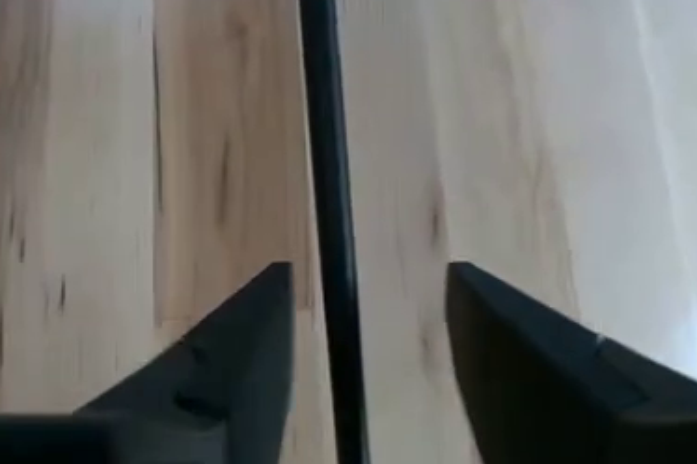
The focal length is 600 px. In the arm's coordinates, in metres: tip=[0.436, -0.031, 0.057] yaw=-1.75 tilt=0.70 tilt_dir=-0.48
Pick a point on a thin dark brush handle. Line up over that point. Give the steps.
Thin dark brush handle: pixel (317, 0)
Going straight down, the gripper lands at: (304, 312)
Gap right in the image ≈ -0.016 m, ignoring height (the point only appears right of the landing spot because of the viewpoint)
Gap up in the image ≈ 0.048 m
Image right, in the arm's axes = (cos(yaw), sin(yaw)) = (cos(-1.75), sin(-1.75)) = (-0.178, -0.984)
Image up, in the arm's axes = (-sin(yaw), cos(yaw)) = (0.984, -0.178)
Move = gap right × image right + gap up × image up = -0.016 × (-0.178, -0.984) + 0.048 × (0.984, -0.178) = (0.050, 0.007) m
New position = tip + move = (0.436, -0.031) + (0.050, 0.007) = (0.486, -0.024) m
Length of the move = √(0.050² + 0.007²) = 0.050 m
Lined up to begin with (within 0.02 m)? 0.050 ≥ 0.02, so no
